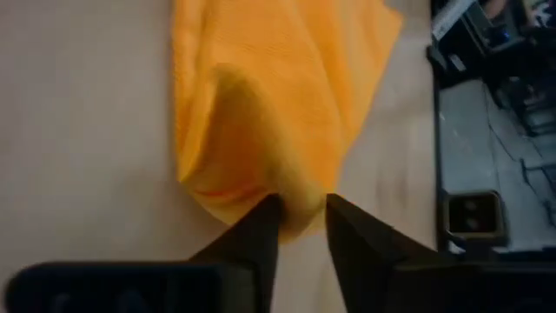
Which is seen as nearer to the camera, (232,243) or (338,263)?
(232,243)

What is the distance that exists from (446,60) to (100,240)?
1.619ft

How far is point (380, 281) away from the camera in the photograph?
0.202 ft

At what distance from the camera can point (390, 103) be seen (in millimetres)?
276

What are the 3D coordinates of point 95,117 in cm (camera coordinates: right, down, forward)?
(-7.0, -1.6, 10.6)

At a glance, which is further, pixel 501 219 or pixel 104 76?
pixel 501 219

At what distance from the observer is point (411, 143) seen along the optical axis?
285 millimetres

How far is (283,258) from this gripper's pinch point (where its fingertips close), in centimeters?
5.0

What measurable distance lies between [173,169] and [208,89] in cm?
3.8

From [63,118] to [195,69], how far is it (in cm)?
5.7

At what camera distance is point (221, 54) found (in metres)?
0.14

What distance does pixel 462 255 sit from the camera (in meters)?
0.26

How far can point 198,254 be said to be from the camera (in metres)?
0.06

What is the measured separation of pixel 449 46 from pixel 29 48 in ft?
1.76

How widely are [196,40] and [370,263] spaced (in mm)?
125

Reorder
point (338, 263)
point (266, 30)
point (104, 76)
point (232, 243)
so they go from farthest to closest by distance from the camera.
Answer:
1. point (266, 30)
2. point (104, 76)
3. point (338, 263)
4. point (232, 243)

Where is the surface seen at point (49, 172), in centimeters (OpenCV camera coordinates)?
(-7.7, 0.4, 9.3)

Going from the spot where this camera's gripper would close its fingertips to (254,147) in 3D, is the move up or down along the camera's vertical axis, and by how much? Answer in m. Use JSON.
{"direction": "up", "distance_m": 0.024}

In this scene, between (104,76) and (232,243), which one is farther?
(104,76)

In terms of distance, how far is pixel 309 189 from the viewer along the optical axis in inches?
4.05

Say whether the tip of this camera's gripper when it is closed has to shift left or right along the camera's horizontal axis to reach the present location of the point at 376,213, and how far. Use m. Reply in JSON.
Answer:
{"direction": "right", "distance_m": 0.063}

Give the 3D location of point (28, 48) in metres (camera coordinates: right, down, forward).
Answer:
(-0.088, -0.039, 0.098)

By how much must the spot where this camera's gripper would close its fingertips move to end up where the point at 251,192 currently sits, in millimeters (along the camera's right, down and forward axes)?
(-22, -6, 6)

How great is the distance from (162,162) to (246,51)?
0.08m

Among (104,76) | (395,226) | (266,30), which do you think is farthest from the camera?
(395,226)

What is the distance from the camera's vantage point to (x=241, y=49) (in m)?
0.15

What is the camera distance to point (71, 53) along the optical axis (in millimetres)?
106
